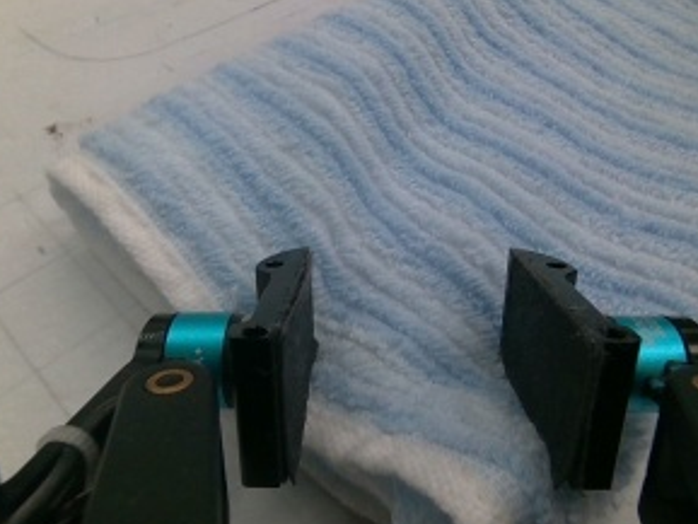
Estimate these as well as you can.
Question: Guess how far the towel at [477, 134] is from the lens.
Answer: Somewhere near 15.2 cm.

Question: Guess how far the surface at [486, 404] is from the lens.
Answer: Somewhere near 9.0 cm.

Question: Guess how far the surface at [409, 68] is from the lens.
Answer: Somewhere near 16.1 cm.

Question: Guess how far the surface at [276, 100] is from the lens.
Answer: Somewhere near 13.6 cm.

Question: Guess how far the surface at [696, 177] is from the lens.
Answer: Somewhere near 13.9 cm.

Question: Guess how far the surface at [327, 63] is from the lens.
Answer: Somewhere near 15.0 cm.

